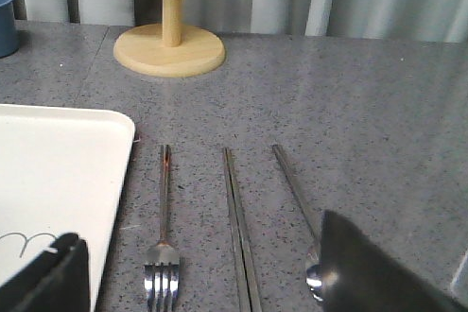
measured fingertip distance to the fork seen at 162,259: 232 mm.
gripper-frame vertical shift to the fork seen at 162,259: 133 mm down.
